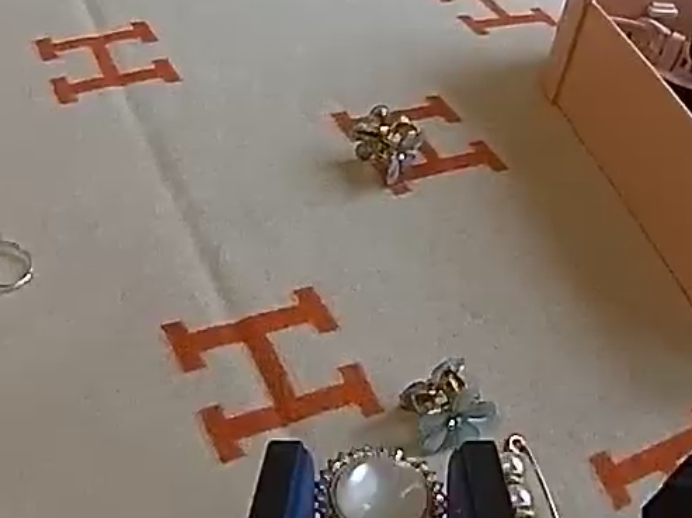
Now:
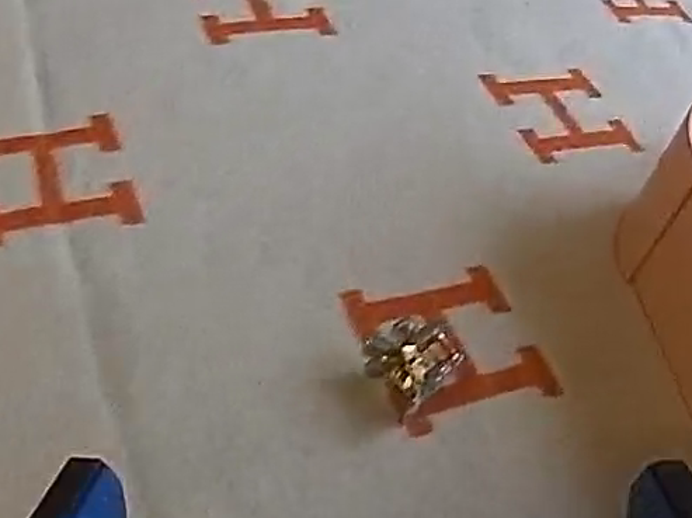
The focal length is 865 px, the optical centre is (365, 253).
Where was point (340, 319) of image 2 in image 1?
[333, 129]
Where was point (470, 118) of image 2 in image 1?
[420, 11]
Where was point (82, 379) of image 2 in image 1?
[144, 173]
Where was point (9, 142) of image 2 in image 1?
[71, 42]
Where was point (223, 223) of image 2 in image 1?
[239, 79]
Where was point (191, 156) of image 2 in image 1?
[210, 42]
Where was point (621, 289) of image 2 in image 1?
[547, 109]
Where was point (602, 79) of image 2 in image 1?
out of view
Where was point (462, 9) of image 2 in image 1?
out of view
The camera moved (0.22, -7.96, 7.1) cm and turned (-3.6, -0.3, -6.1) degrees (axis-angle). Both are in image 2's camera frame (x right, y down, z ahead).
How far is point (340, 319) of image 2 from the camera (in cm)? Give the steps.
In image 1: (333, 129)
Lens distortion: small
Corrected for the turn = (333, 129) rotated by (3.6, 0.3, 6.1) degrees = (354, 71)
Shift in y = 71 - 319 = -248 px
Pixels from centre = 71 - 253 = -182 px
Depth = (focal length · move down - pixels from centre · move ahead) / shift = (865 · (-7.96) - (-182) · 7.1) / (-248) = (-6885.4 - (-1292.2)) / (-248) = -5593.2 / (-248) = 22.6 cm
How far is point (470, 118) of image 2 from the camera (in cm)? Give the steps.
In image 1: (420, 11)
Lens distortion: too large to triangulate
Estimated depth ≈ 28.6 cm
